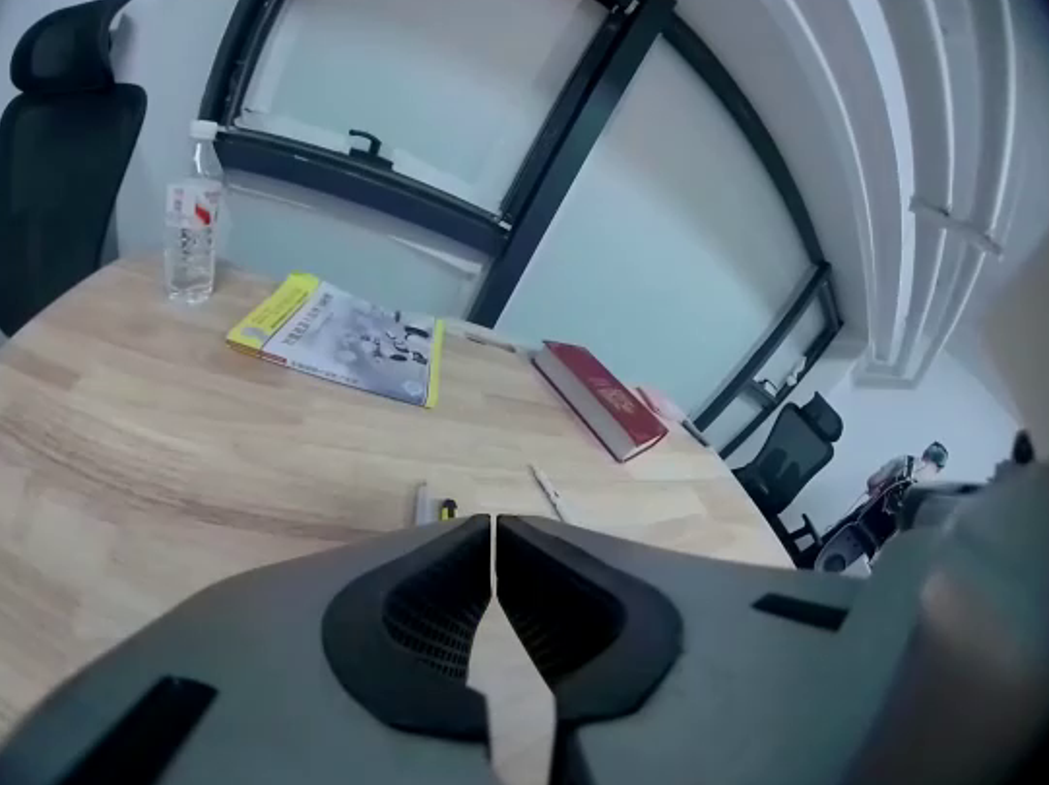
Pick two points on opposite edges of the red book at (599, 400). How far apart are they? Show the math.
Real span ~ 26.9 cm
Endpoints: (544, 345), (647, 448)
Apparent span = sqrt((647 - 544)**2 + (448 - 345)**2) = 146 px
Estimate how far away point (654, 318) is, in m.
1.181
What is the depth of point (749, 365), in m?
1.507
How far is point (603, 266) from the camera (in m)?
0.990
